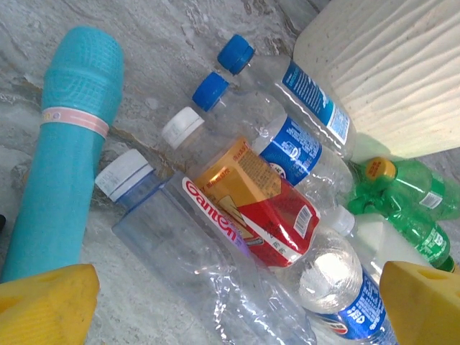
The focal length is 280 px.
In m, what are the coordinates of the label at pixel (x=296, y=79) in a camera-aligned frame (x right, y down, z forward) whose origin is the gripper's fingertip point? [0.055, -0.119, 0.159]
Give the vector from the gripper fingertips to the green bottle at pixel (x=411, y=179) in m, in the camera frame with x right, y down, z forward. [0.207, -0.028, 0.234]
